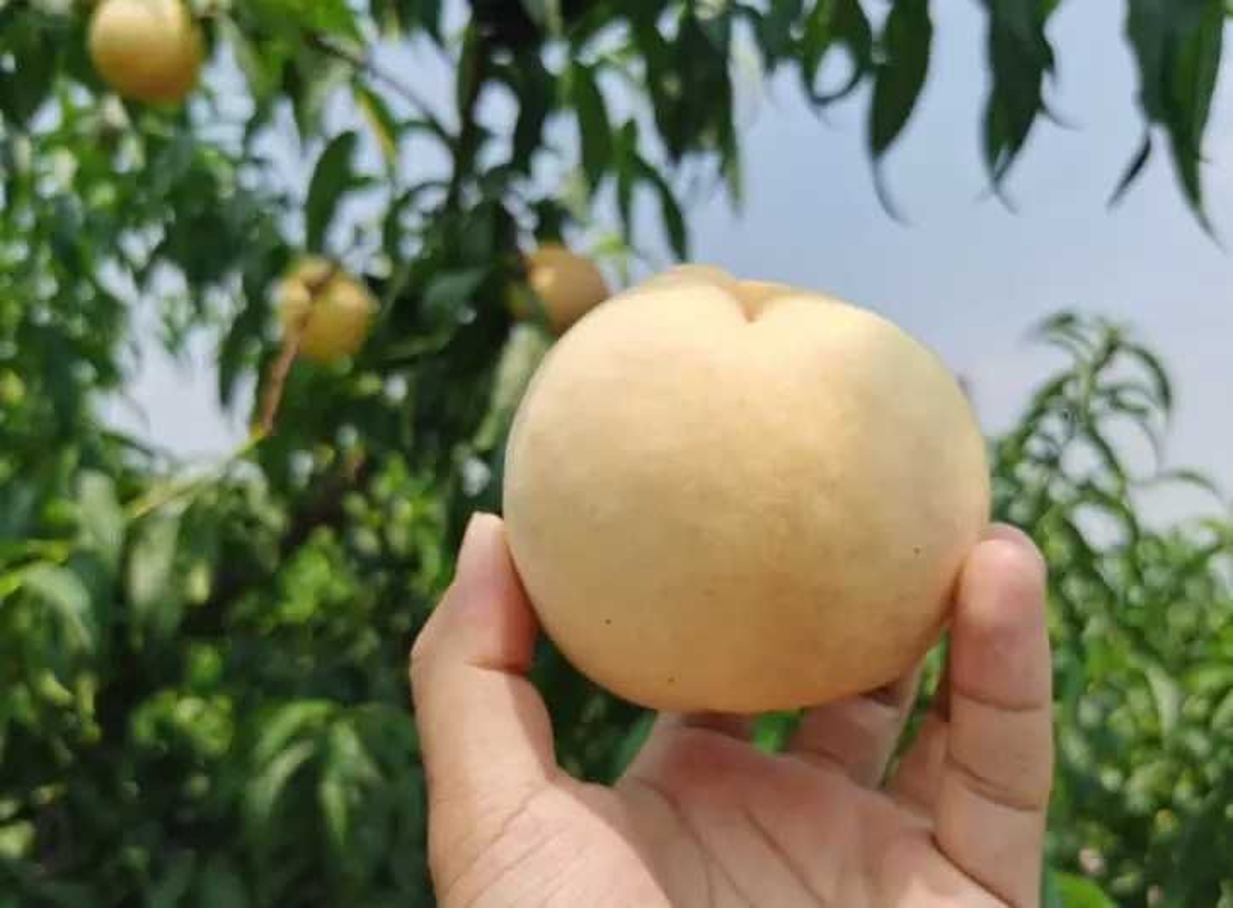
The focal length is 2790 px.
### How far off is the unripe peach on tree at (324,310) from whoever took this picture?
179.0cm

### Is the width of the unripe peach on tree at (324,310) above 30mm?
yes

